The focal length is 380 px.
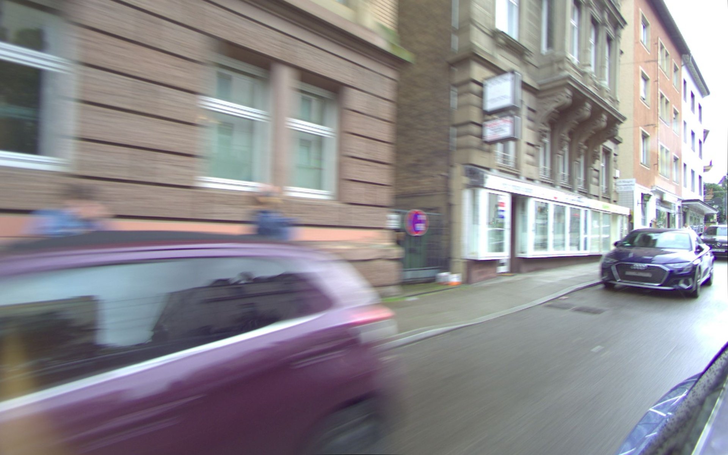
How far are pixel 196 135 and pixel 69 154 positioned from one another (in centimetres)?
136

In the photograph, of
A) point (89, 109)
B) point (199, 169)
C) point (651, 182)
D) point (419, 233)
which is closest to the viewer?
point (89, 109)

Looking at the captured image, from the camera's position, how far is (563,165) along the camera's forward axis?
13361 millimetres

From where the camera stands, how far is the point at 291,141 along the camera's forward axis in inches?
239

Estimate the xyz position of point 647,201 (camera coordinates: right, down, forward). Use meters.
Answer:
(16.19, -1.17, 21.11)

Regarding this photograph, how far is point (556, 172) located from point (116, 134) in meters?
12.4

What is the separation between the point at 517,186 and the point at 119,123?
8.83m

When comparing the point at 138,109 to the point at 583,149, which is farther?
the point at 583,149

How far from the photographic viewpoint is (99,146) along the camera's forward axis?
4.20 metres

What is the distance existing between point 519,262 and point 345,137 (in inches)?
268

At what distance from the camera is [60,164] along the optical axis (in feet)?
13.8

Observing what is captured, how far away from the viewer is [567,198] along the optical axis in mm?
11997

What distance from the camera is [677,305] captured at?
7.12 meters

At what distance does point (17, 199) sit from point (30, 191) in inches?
5.1

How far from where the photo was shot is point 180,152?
189 inches

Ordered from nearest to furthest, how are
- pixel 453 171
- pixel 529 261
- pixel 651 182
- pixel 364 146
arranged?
pixel 364 146 → pixel 453 171 → pixel 529 261 → pixel 651 182

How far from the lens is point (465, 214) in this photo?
9.19 meters

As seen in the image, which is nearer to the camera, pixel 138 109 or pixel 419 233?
pixel 138 109

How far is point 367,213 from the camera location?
22.3 feet

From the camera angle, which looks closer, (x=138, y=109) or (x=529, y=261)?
(x=138, y=109)

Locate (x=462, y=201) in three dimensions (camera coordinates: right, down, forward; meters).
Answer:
(2.54, -0.51, 9.23)

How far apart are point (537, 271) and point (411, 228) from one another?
4591mm

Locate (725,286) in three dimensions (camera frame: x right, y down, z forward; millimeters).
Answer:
(9083, 1521, 9335)
